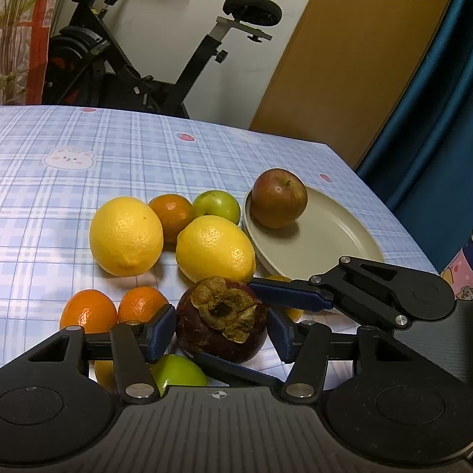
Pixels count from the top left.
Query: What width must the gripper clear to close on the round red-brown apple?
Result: It measures about 2.5 inches.
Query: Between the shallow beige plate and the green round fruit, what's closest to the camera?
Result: The green round fruit is in front.
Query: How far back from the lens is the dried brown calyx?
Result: I'd estimate 5.5 inches.
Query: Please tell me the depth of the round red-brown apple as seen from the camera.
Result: The round red-brown apple sits about 10.3 inches away.
